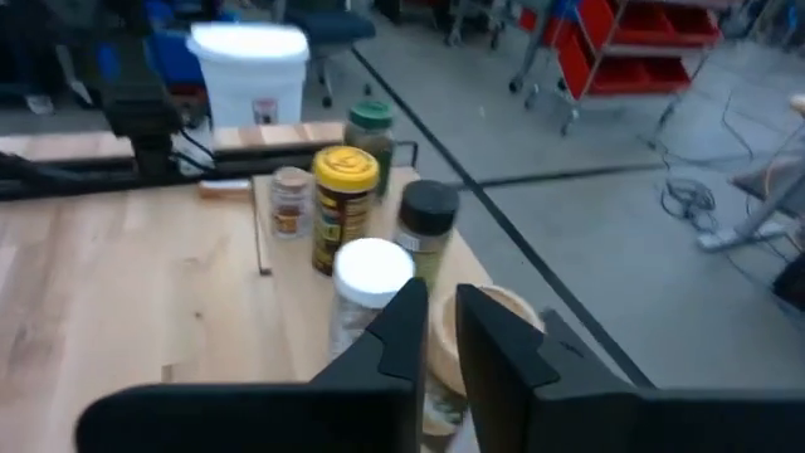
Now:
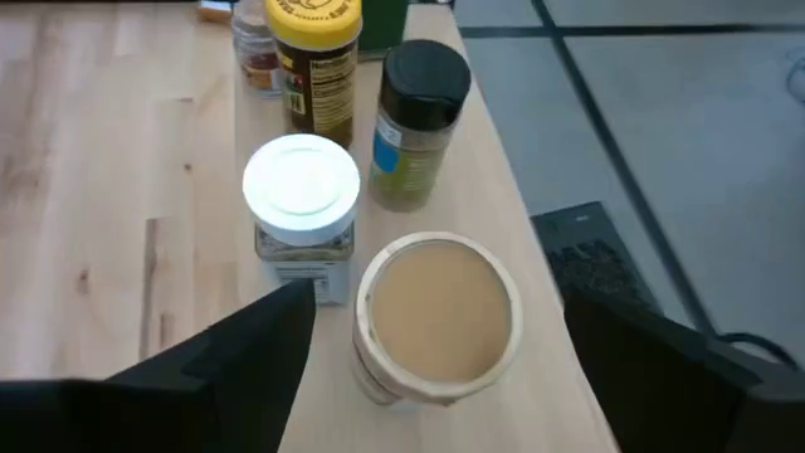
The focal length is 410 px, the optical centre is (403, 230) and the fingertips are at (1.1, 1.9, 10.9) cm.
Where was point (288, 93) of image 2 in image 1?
[327, 226]
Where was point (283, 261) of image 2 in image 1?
[358, 328]
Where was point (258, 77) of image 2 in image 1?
[288, 222]
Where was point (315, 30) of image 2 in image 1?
[353, 180]
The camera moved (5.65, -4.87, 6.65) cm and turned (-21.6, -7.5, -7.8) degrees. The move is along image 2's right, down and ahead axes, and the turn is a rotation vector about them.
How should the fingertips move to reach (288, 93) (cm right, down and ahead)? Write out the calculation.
In image 1: (327, 226)
Lens distortion: small
Corrected for the turn = (327, 226) rotated by (21.6, 7.5, 7.8) degrees = (390, 57)
Parallax in x = 390 − 288 = 102 px
Pixels from centre = 390 − 403 = -13 px
Depth = (focal length × move right − pixels from centre × move ahead) ÷ parallax = (410 × 5.65 − (-13) × 6.65) ÷ 102 = (2316.5 − (-86.45)) ÷ 102 = 2402.95 ÷ 102 = 23.6 cm
Right of the camera = (x − centre x) × depth ÷ focal length = (288 − 403) × 23.6 ÷ 410 = -6.6 cm
Down from the camera = (y − centre y) × depth ÷ focal length = (93 − 230) × 23.6 ÷ 410 = -7.9 cm
From the fingertips = (right, down, depth) − fingertips = (-6.6, -7.9, 23.6) − (1.1, 1.9, 10.9) = (-7.7, -9.8, 12.7) cm
Between the fingers? no
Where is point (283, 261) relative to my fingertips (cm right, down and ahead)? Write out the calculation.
In image 1: (358, 328)
Lens distortion: small
Corrected for the turn = (358, 328) rotated by (21.6, 7.5, 7.8) degrees = (411, 168)
Parallax in x = 411 − 283 = 128 px
Pixels from centre = 411 − 403 = 8 px
Depth = (focal length × move right − pixels from centre × move ahead) ÷ parallax = (410 × 5.65 − 8 × 6.65) ÷ 128 = (2316.5 − 53.2) ÷ 128 = 2263.3 ÷ 128 = 17.7 cm
Right of the camera = (x − centre x) × depth ÷ focal length = (283 − 403) × 17.7 ÷ 410 = -5.2 cm
Down from the camera = (y − centre y) × depth ÷ focal length = (261 − 230) × 17.7 ÷ 410 = 1.3 cm
From the fingertips = (right, down, depth) − fingertips = (-5.2, 1.3, 17.7) − (1.1, 1.9, 10.9) = (-6.3, -0.6, 6.8) cm
Between the fingers? no
